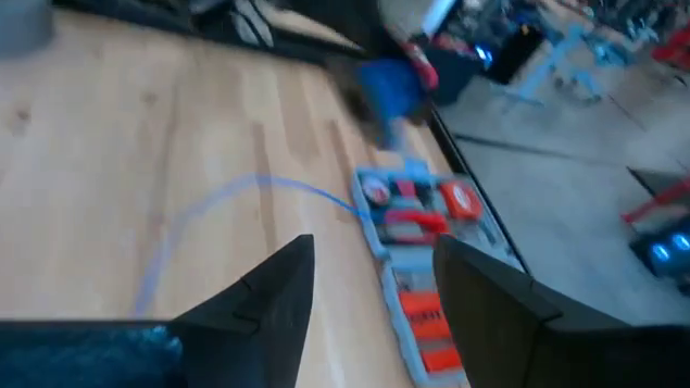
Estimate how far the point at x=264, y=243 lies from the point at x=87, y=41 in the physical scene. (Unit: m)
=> Approximately 0.360m
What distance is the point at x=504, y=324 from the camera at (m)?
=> Approximately 0.068m
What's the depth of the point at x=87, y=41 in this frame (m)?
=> Approximately 0.440m
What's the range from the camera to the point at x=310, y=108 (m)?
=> Approximately 0.532m
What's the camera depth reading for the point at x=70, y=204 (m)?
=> Approximately 0.306m
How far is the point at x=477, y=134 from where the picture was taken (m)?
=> Approximately 2.544m
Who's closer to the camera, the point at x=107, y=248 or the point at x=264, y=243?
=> The point at x=107, y=248
